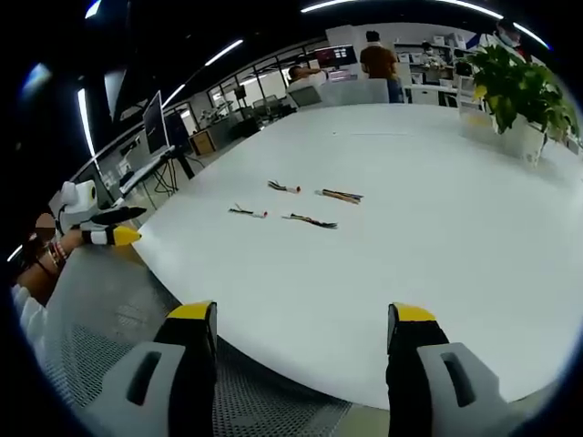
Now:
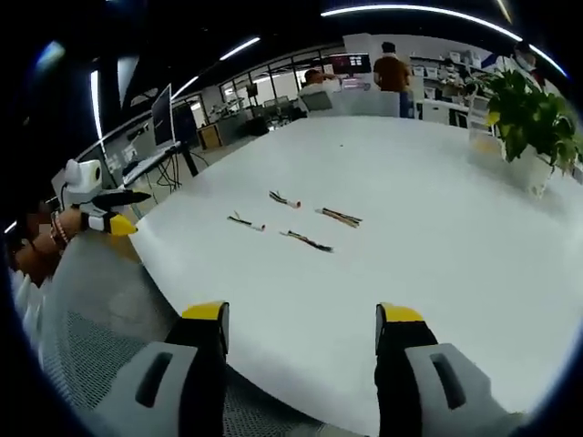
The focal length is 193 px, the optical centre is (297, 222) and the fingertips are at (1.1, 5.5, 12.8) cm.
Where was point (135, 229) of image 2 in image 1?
[138, 236]
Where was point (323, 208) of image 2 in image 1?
[323, 189]
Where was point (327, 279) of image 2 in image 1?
[334, 255]
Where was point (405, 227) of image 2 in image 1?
[406, 199]
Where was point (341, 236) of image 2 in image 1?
[343, 213]
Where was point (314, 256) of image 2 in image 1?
[318, 234]
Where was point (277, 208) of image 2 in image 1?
[277, 195]
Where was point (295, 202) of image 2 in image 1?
[295, 188]
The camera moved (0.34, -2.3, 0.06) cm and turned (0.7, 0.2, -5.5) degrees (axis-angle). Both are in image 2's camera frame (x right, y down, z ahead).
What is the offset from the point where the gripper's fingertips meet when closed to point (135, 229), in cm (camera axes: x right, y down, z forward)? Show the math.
In image 1: (138, 236)
Lens distortion: too large to triangulate
Depth by eye ≈ 21.1 cm
Right of the camera ≈ -24.1 cm
Down from the camera ≈ 1.1 cm
From the fingertips = (right, down, depth) - fingertips = (-24.1, 1.1, 21.1) - (1.1, 5.5, 12.8) = (-25.2, -4.4, 8.3) cm
If I closed now, would that point be between the fingertips? no
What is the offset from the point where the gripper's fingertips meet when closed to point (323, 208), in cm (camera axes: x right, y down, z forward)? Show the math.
In image 1: (323, 189)
Lens distortion: small
Without the rotation = (323, 189) rotated by (-0.7, -0.2, 5.5) degrees = (325, 194)
Disparity in y = 194 - 208 = -14 px
Pixels from centre = 194 - 222 = -28 px
Depth = (focal length · move down - pixels from centre · move ahead) / disparity = (193 · (-2.3) - (-28) · 0.06) / (-14) = (-443.9 - (-1.68)) / (-14) = -442.22 / (-14) = 31.6 cm
Right of the camera = (x - centre x) · depth / focal length = (323 - 297) · 31.6 / 193 = 4.3 cm
Down from the camera = (y - centre y) · depth / focal length = (208 - 222) · 31.6 / 193 = -2.3 cm
From the fingertips = (right, down, depth) - fingertips = (4.3, -2.3, 31.6) - (1.1, 5.5, 12.8) = (3.2, -7.8, 18.8) cm
If I closed now, would that point be between the fingertips? no
